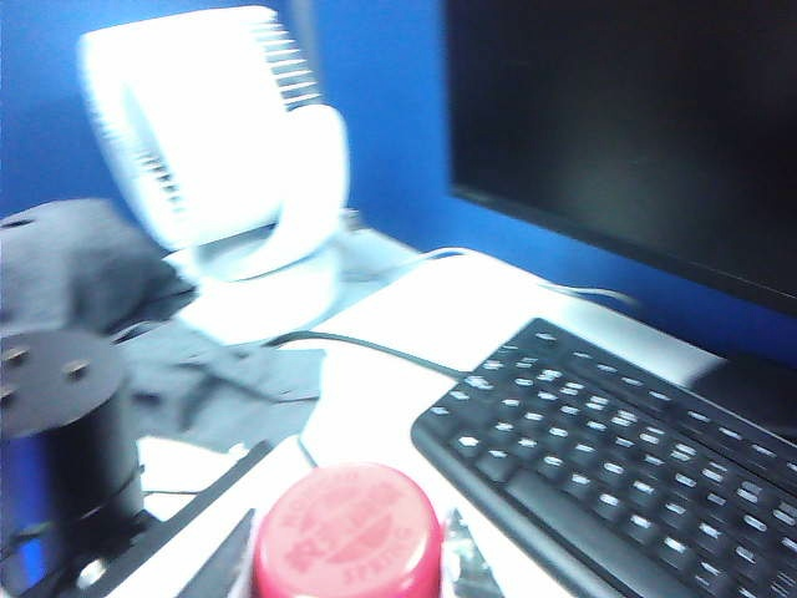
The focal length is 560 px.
Seen from the wrist camera, is moving the white fan at x=222, y=143 toward the grey cloth at x=84, y=270 a move to the right or to the left?
left
I need the red cap at x=353, y=532 at the keyboard at x=615, y=474. Do I move it left or right in the picture?
right
For the grey cloth at x=84, y=270 to reach the red cap at x=353, y=532, which depth direction relative to the camera is needed: farther or closer?
closer
to bring the red cap at x=353, y=532 to the keyboard at x=615, y=474, closer to camera or farther from camera?
farther
Does the red cap at x=353, y=532 have to move farther from or closer to the camera to get to the white fan at x=222, y=143?
farther
